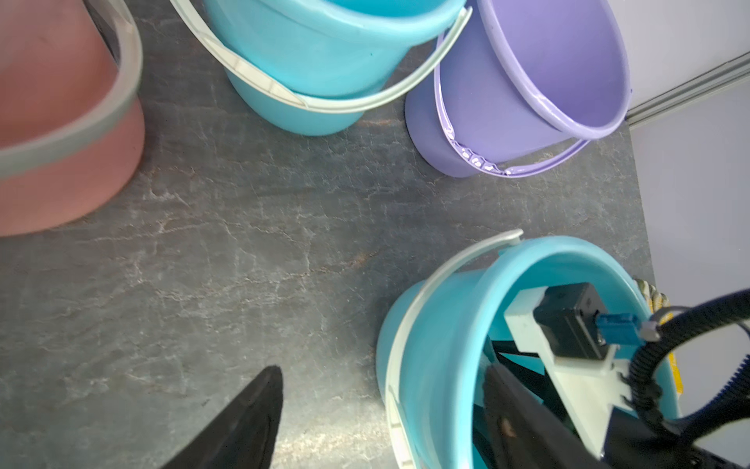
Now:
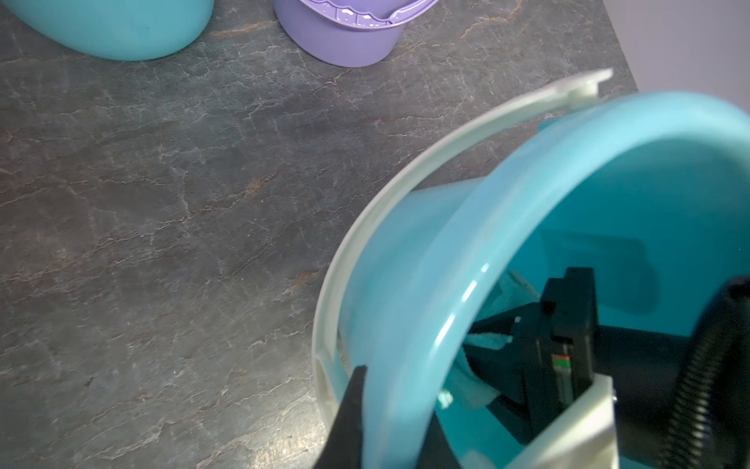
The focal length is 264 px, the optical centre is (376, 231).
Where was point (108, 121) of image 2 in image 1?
[266, 176]
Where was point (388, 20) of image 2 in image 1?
[505, 172]
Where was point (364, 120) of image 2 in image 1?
[450, 221]
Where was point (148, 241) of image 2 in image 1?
[274, 288]
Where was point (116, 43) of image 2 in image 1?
[299, 126]
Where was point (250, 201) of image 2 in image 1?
[355, 271]
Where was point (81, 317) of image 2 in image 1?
[211, 342]
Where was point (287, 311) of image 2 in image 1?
[363, 374]
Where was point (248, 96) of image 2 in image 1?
[370, 180]
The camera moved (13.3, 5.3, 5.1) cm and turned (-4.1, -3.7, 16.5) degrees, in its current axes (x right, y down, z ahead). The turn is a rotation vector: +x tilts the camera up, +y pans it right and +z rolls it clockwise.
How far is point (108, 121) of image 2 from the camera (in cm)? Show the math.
In image 1: (266, 176)
Lens distortion: small
With the camera's turn undone = (266, 176) rotated by (4.1, 3.7, -16.5) degrees = (271, 189)
Parallax in x = 271 - 108 = 163 px
Pixels from centre = 271 - 376 = -105 px
Depth = (focal length * move right - pixels from centre * move ahead) / parallax = (264 * 13.3 - (-105) * 5.1) / 163 = (3511.2 - (-535.5)) / 163 = 4046.7 / 163 = 24.8 cm
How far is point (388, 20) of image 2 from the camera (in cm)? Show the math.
In image 1: (505, 172)
Lens distortion: small, but non-square pixels can throw off triangulation
Estimated depth ≈ 24.4 cm
